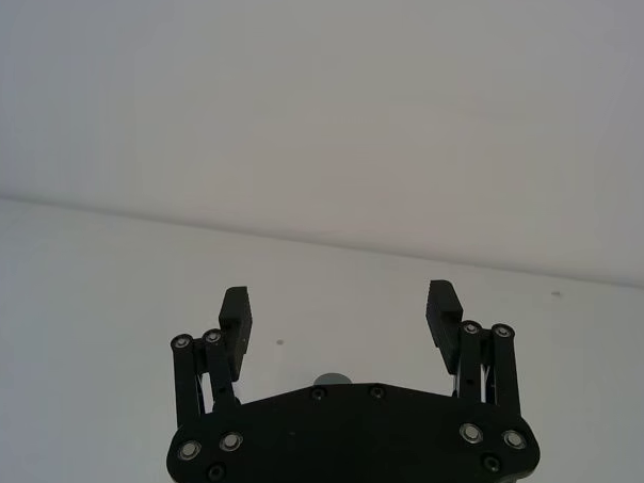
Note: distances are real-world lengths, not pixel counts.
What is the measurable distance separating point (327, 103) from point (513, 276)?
0.319m

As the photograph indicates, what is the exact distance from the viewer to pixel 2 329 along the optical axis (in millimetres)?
402

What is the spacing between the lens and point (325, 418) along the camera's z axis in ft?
0.361

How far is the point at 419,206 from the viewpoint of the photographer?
0.549 meters

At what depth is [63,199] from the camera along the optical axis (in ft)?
2.125

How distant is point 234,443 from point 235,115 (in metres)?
0.478

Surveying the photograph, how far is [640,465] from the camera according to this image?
316 mm

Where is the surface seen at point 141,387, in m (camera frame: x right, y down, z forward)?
(-0.154, 0.125, 0.355)

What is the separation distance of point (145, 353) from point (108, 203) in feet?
1.102

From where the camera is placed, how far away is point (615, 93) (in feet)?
1.452

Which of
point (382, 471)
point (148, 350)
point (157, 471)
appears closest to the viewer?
point (382, 471)

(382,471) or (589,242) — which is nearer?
(382,471)

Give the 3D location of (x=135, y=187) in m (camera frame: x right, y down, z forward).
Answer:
(-0.272, -0.080, 0.612)

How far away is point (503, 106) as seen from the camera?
1.534 feet

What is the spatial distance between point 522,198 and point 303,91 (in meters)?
0.302

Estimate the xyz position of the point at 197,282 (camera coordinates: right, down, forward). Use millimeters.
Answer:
(-146, 48, 494)

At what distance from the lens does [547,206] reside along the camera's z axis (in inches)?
20.51

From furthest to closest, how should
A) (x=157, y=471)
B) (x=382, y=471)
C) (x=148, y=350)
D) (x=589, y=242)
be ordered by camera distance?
(x=589, y=242)
(x=148, y=350)
(x=157, y=471)
(x=382, y=471)

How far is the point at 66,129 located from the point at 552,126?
62.7 centimetres

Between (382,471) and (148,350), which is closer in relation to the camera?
(382,471)

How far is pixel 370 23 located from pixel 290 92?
11.7 centimetres

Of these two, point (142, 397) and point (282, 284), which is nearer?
point (142, 397)

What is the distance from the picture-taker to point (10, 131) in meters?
0.596
